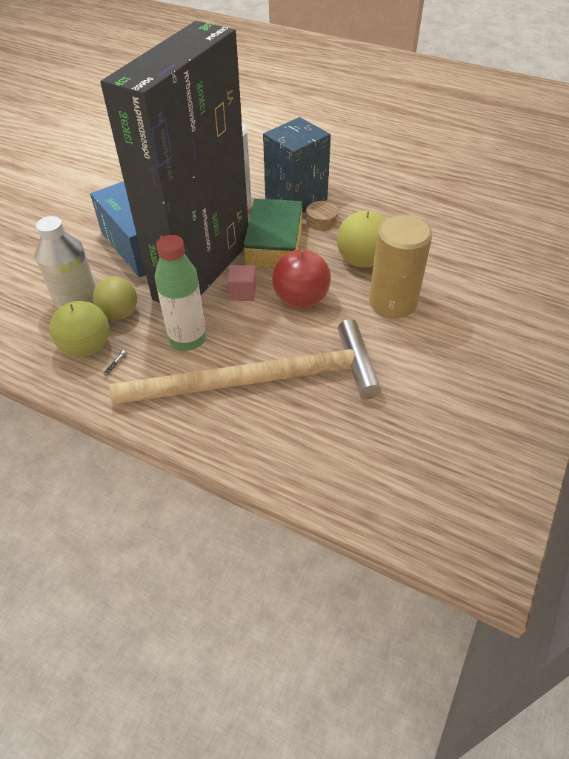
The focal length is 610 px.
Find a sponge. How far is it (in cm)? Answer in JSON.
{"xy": [272, 231], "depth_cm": 88.0}
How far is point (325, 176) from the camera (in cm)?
95.9
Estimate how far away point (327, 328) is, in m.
0.812
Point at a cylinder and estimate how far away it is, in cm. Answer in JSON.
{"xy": [321, 216], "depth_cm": 93.6}
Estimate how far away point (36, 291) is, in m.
0.863
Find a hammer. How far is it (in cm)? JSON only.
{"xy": [262, 372], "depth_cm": 73.6}
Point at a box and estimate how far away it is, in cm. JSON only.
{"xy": [296, 162], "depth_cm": 89.6}
